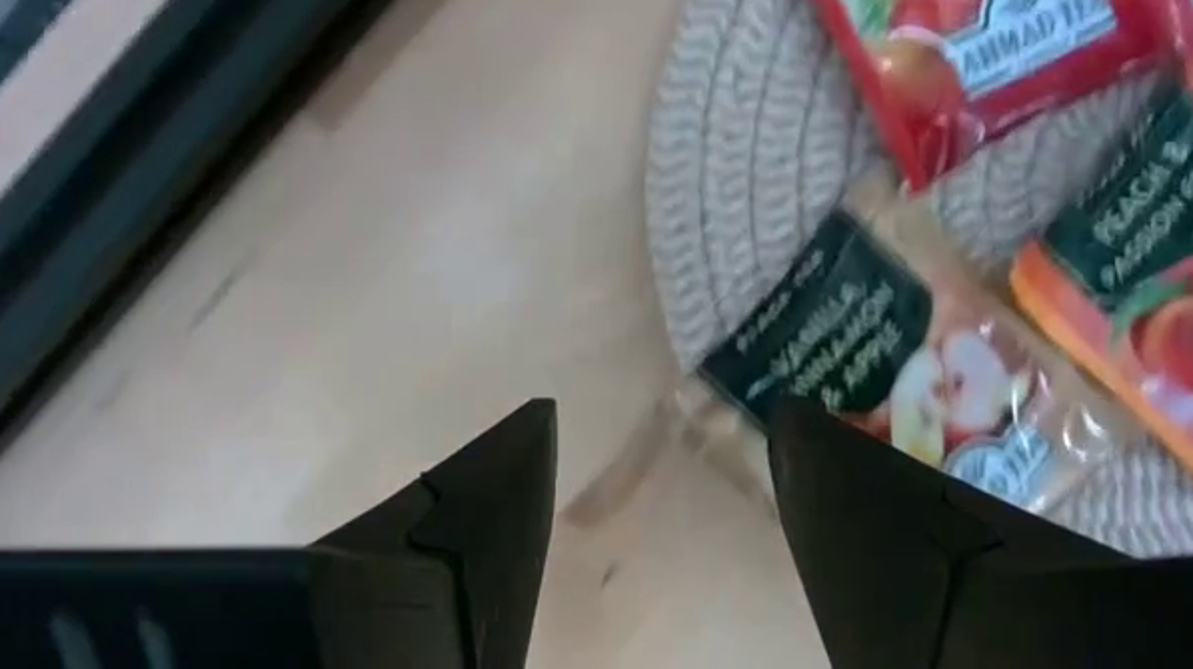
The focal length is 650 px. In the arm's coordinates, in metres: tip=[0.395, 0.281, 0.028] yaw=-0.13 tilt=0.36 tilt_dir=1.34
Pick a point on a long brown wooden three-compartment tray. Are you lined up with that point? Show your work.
Long brown wooden three-compartment tray: at (178, 60)
Going straight down, the gripper lands at: (655, 412)
Error right in the image ≈ -0.083 m
Error up in the image ≈ 0.063 m
Image right, in the arm's axes = (cos(yaw), sin(yaw)) = (cos(-0.13), sin(-0.13)) = (0.992, -0.130)
Image up, in the arm's axes = (-sin(yaw), cos(yaw)) = (0.130, 0.992)
Move = error right × image right + error up × image up = -0.083 × (0.992, -0.130) + 0.063 × (0.130, 0.992) = (-0.074, 0.073) m
Goal = tip + move = (0.395, 0.281) + (-0.074, 0.073) = (0.321, 0.354) m
Distance to move = √((-0.074)² + 0.073²) = 0.104 m
Lined up (within 0.02 m)? 0.104 ≥ 0.02, so no
